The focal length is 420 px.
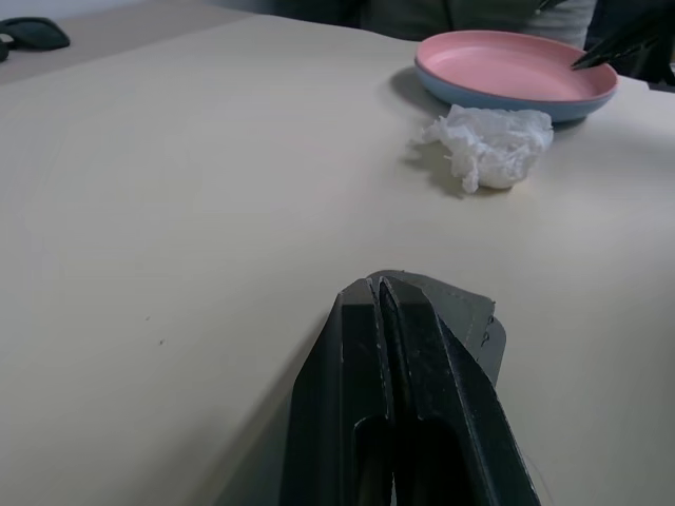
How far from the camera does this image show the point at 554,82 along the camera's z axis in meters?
0.404

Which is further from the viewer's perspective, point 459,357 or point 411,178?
point 411,178

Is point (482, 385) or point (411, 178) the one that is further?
point (411, 178)

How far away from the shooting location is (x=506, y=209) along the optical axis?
243 millimetres

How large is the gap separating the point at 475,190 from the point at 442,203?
2.7cm

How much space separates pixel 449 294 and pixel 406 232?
3.07 inches

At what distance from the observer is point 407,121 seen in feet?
1.084

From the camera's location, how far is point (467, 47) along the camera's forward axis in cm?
46.2

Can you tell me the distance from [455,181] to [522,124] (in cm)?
5.4

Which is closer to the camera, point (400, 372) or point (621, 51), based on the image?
point (400, 372)

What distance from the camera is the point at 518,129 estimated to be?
256 mm

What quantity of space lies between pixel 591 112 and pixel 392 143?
173 millimetres

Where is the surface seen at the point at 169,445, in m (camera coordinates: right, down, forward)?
(-0.053, 0.060, 0.129)

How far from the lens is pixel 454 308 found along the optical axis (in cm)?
14.2

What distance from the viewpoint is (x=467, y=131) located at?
0.869 ft

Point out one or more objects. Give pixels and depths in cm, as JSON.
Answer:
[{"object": "pink plate", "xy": [512, 65], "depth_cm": 44.4}, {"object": "light blue plate", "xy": [496, 100], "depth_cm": 33.0}]

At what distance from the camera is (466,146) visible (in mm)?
261

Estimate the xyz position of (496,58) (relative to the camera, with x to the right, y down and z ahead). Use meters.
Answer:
(0.176, -0.219, 0.457)
